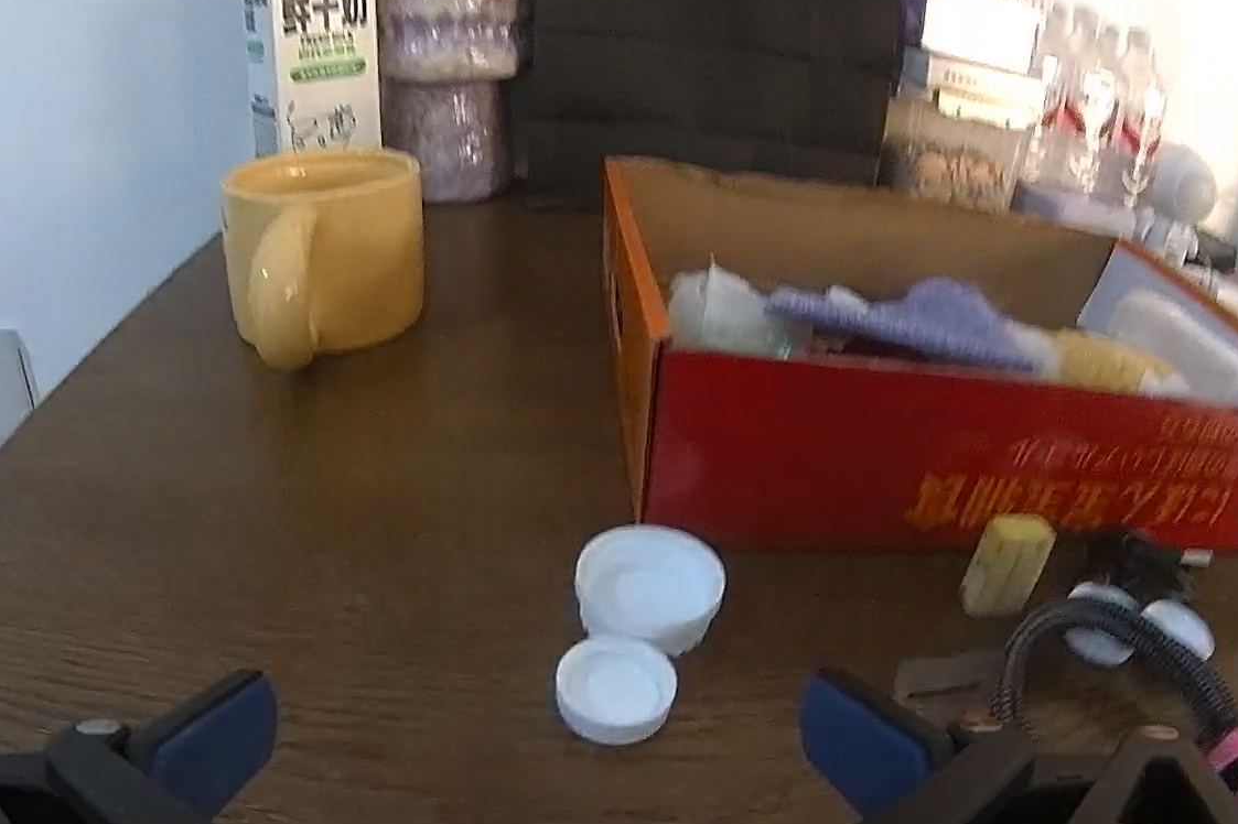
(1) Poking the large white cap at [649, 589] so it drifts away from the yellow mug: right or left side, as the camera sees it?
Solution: Left
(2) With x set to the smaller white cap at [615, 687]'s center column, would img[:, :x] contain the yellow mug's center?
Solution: Yes
